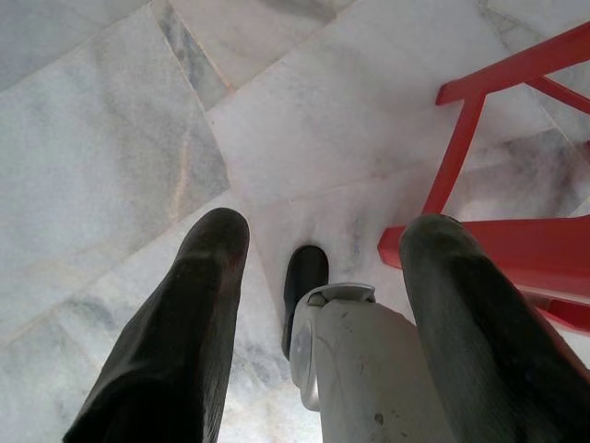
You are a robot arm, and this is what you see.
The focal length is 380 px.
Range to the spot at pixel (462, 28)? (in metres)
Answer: 0.672 m
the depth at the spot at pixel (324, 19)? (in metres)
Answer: 0.648 m
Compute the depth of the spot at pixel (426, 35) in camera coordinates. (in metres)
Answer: 0.666 m
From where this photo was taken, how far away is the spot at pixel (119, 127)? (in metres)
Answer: 0.624 m
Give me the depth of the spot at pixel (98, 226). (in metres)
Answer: 0.624 m
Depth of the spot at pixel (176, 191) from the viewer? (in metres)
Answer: 0.630 m
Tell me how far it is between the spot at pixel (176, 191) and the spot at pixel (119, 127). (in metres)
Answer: 0.142 m
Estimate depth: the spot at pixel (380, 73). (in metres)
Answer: 0.657 m
